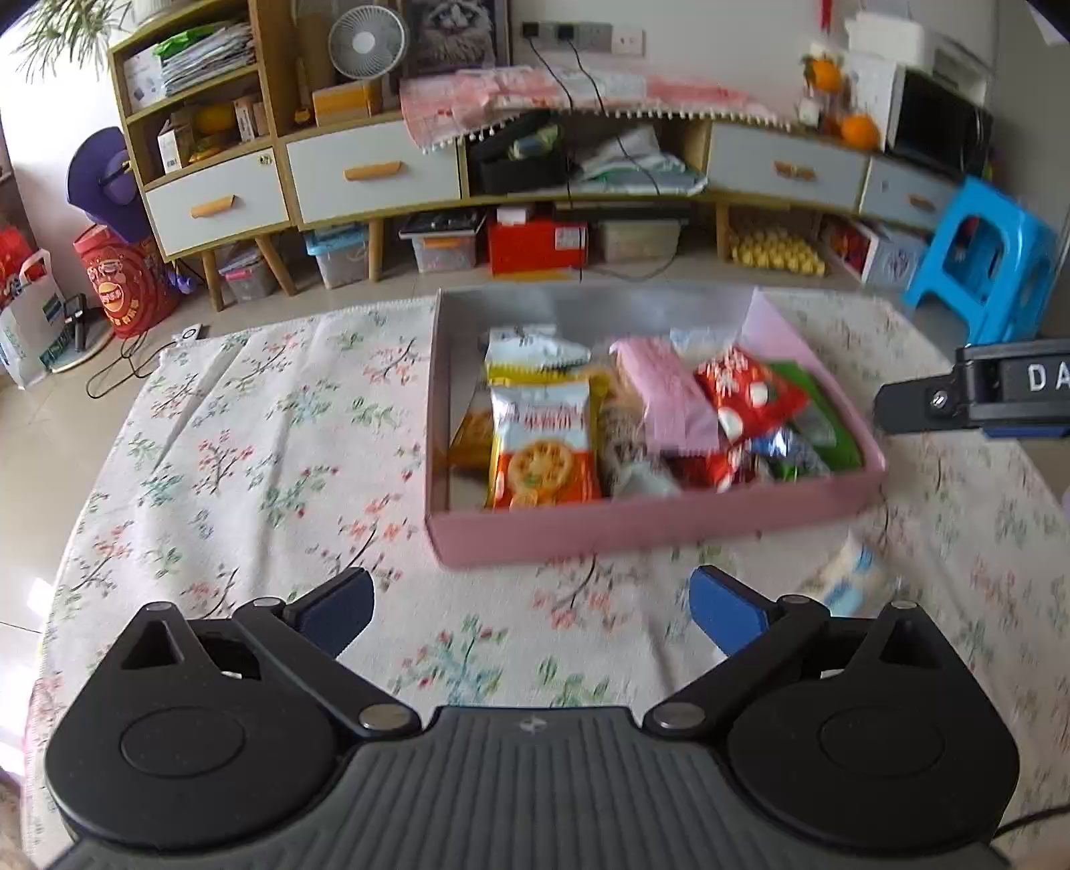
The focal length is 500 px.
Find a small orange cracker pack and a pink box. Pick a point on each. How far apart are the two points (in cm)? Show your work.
Small orange cracker pack: pixel (544, 457), depth ≈ 23.1 cm
Pink box: pixel (469, 536), depth ≈ 21.9 cm
Difference across the image ≈ 4.8 cm
Depth difference = 23.1 - 21.9 = 1.2 cm
Total distance = sqrt(difference across the image^2 + depth difference^2) = sqrt(4.8^2 + 1.2^2) = 4.9 cm
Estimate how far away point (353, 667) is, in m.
0.205
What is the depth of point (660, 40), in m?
0.902
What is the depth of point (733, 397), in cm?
24.3
